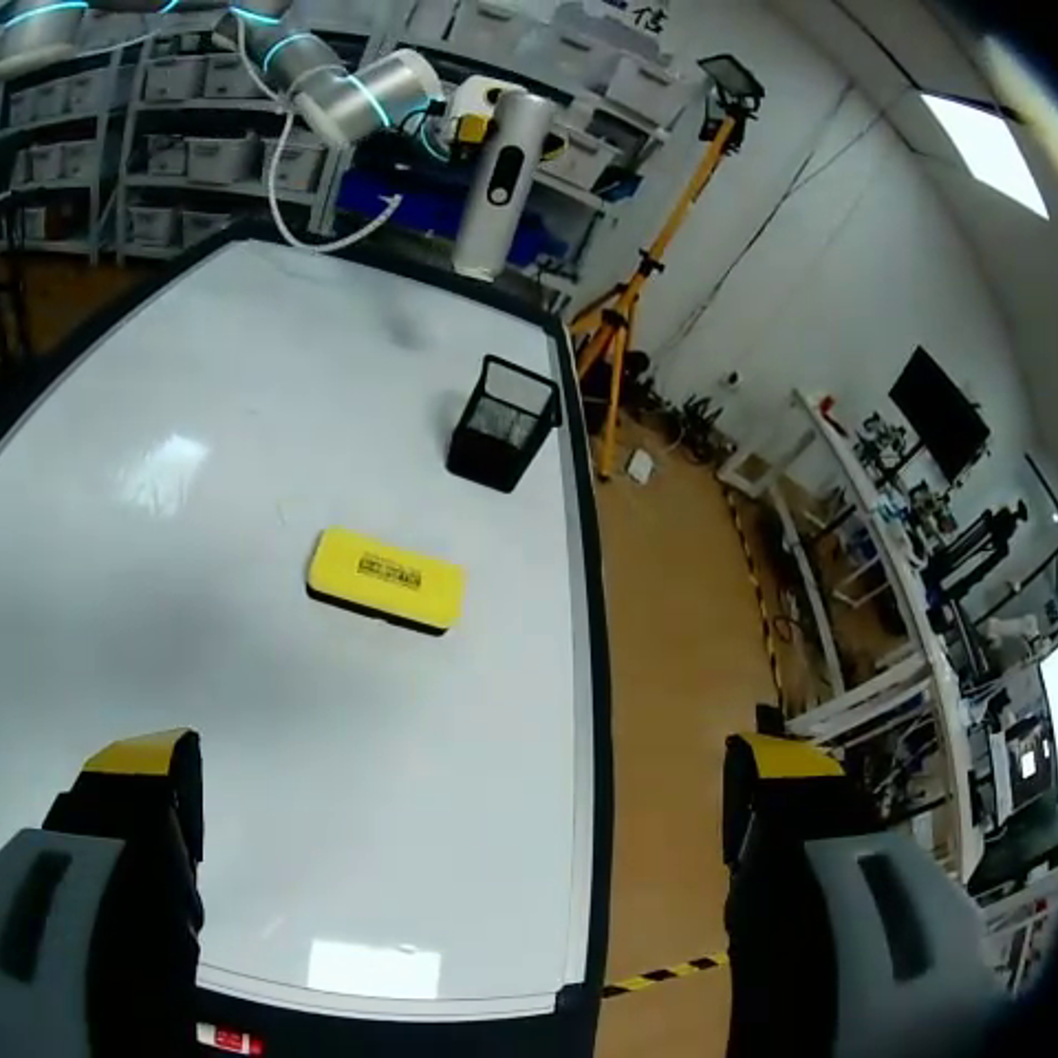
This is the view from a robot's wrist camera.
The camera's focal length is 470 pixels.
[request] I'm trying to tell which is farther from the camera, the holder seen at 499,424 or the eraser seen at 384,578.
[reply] The holder lies farther out.
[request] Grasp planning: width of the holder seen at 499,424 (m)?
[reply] 0.075 m or so.
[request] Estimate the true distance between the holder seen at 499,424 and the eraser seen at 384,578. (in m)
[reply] Just about 0.171 m.
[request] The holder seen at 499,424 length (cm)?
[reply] 11.9 cm, roughly.
